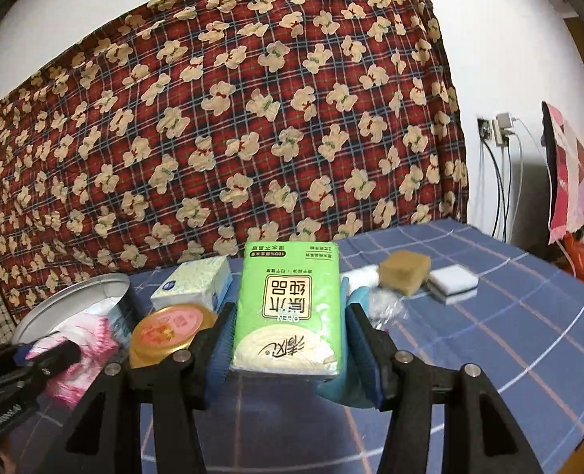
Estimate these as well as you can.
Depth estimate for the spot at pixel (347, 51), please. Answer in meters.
0.458 meters

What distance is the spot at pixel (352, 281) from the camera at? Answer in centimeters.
30.7 centimeters

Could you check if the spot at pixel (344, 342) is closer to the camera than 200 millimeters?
Yes

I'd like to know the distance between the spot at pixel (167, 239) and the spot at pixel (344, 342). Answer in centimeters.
52.5 centimeters

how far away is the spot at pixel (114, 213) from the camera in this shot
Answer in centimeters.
47.5 centimeters

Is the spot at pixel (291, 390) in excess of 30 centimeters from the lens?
No

